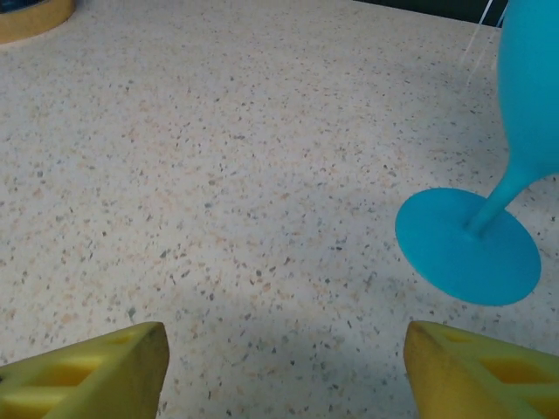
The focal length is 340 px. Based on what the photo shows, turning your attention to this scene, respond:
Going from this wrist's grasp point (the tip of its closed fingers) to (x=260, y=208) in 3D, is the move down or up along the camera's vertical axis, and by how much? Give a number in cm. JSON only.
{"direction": "up", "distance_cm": 3.7}

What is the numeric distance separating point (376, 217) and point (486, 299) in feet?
0.215

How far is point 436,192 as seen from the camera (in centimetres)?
20.3

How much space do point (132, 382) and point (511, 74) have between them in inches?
5.60

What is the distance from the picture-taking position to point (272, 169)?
0.689ft

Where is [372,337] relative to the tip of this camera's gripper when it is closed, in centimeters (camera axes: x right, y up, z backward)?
(3.8, -1.9, -5.4)

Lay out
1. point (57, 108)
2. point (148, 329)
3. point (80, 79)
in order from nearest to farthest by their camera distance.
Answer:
point (148, 329) → point (57, 108) → point (80, 79)

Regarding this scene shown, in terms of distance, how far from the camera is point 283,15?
35.9 cm

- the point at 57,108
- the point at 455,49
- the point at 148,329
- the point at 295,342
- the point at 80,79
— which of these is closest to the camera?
the point at 148,329

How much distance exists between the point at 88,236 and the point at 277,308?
0.337ft

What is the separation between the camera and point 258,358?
0.139 metres

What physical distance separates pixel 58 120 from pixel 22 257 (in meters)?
0.111

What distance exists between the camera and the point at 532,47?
0.324 ft

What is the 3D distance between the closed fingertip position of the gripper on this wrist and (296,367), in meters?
0.053

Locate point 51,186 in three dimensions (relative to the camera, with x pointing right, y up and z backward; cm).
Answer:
(-13.0, 1.5, -19.2)

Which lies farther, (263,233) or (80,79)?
(80,79)

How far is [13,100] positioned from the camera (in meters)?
0.242

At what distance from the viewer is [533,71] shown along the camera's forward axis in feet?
0.332

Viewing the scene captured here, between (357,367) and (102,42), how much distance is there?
1.086 ft

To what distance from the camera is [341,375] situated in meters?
0.137

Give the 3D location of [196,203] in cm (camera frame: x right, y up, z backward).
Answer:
(-4.7, 0.5, -19.0)

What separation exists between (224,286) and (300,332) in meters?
0.040

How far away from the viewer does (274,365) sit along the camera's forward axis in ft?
0.453

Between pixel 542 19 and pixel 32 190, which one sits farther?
pixel 32 190

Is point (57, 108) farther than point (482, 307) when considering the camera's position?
Yes

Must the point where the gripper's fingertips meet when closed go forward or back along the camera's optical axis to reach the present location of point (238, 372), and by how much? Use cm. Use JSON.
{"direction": "forward", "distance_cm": 4.3}

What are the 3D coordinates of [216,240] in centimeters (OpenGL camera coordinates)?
(-3.3, -1.4, -17.5)
